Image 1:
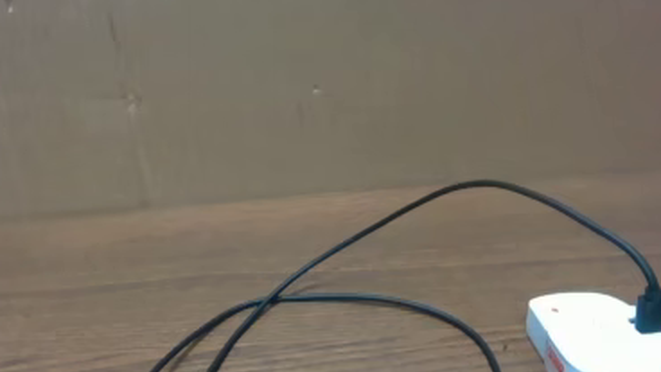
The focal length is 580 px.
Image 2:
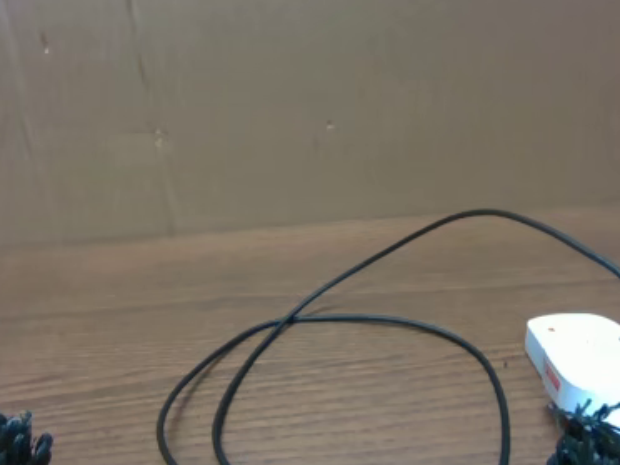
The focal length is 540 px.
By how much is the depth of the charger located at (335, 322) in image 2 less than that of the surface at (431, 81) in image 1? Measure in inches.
6.2 inches
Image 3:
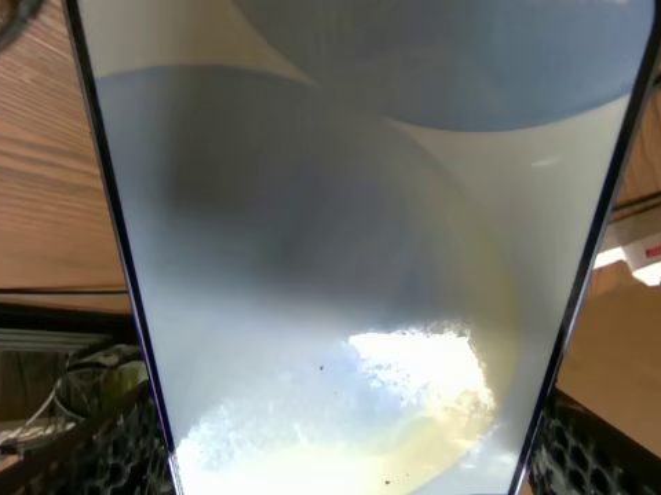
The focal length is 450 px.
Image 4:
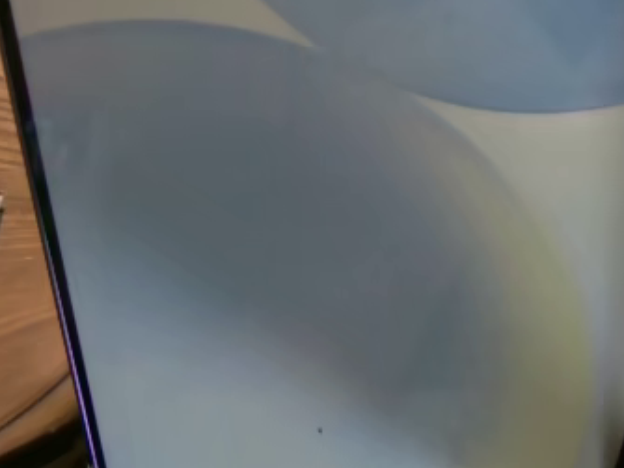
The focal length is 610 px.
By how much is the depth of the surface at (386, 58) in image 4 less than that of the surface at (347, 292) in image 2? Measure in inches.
17.0 inches
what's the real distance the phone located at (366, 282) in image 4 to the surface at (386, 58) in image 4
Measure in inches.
1.0 inches
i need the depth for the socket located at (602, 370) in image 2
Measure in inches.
11.5 inches
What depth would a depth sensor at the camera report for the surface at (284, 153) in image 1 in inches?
24.7 inches
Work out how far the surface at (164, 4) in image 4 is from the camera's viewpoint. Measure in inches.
2.5 inches
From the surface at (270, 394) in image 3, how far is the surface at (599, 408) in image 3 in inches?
31.1 inches
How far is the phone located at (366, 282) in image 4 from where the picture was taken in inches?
2.9 inches
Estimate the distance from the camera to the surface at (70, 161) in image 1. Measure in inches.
24.3 inches
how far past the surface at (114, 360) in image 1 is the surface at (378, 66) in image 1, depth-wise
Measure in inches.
8.1 inches
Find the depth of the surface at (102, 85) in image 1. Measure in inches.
23.2 inches
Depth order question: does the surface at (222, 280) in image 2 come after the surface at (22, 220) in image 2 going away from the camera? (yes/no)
no
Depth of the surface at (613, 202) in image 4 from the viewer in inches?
2.6 inches
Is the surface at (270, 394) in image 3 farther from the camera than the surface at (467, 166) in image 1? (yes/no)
no
